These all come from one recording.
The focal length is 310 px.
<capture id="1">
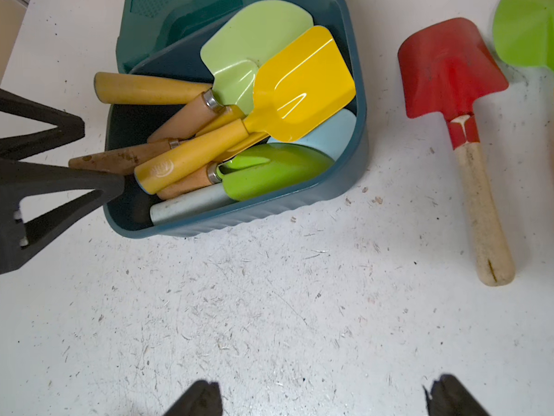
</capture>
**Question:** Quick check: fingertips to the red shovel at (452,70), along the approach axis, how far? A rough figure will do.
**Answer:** 19 centimetres

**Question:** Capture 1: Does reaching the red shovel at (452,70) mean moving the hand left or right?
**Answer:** Right

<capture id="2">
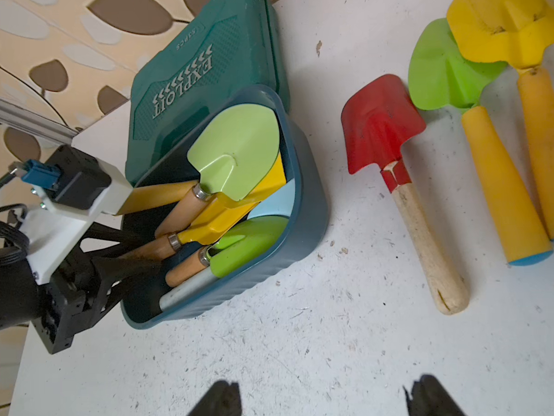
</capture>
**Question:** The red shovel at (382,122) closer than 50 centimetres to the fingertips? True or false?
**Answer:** True

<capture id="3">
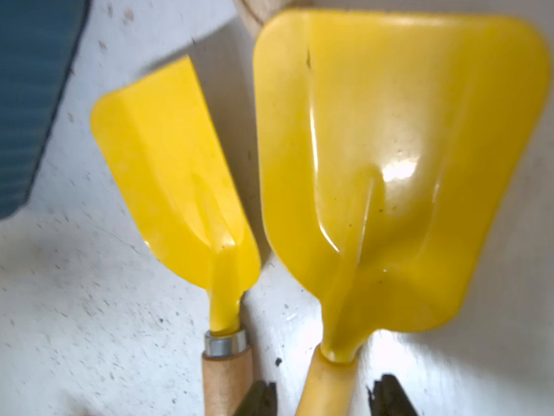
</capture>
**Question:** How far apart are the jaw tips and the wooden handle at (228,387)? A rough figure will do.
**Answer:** 6 centimetres

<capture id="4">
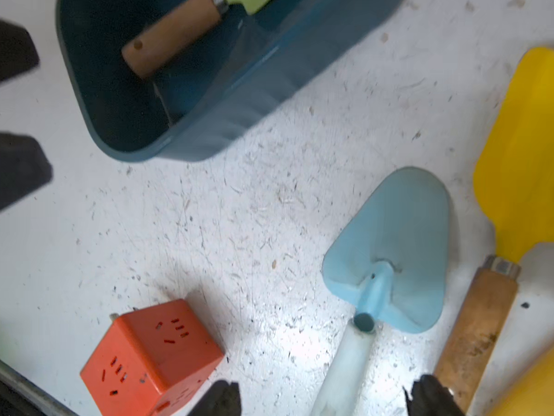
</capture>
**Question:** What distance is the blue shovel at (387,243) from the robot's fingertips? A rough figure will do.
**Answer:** 11 centimetres

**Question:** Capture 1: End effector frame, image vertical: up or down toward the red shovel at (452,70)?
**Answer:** Up

